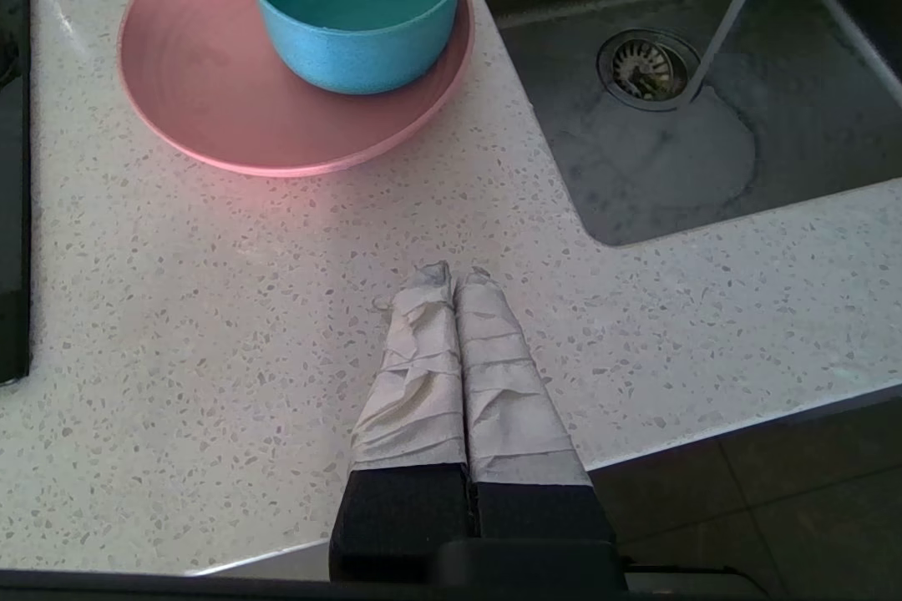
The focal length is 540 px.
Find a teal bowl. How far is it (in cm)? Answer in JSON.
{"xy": [357, 47], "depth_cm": 26.6}
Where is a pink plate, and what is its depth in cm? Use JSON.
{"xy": [220, 98], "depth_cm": 31.2}
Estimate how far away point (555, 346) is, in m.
0.264
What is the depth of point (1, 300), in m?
0.277
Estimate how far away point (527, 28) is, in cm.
33.7
